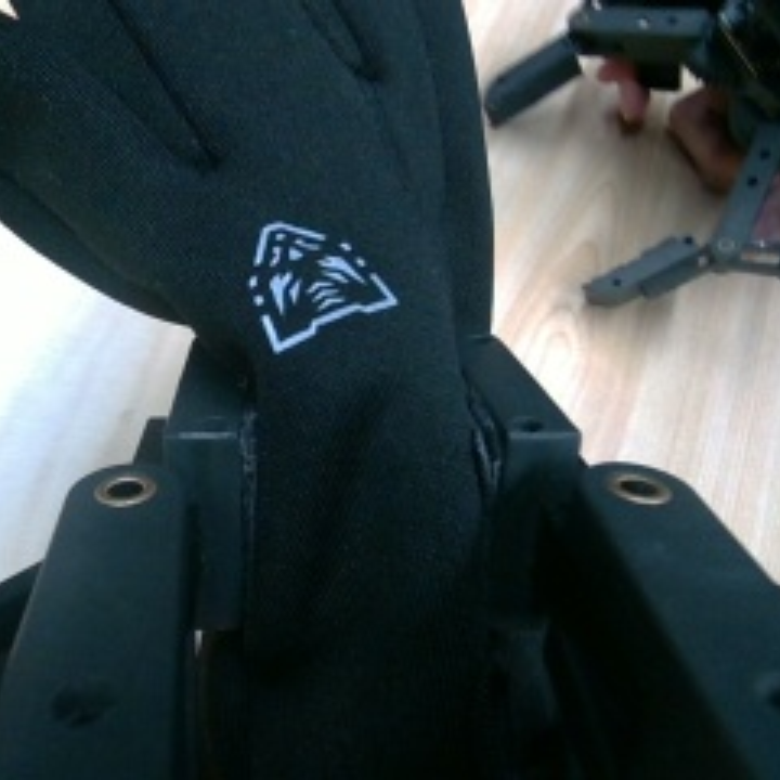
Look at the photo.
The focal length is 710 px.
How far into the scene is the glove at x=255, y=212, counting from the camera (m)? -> about 0.090 meters
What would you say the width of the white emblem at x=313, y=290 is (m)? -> about 0.015 meters
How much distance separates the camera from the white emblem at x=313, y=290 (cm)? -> about 8.7 centimeters
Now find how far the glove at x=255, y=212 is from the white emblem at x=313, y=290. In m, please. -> about 0.013 meters
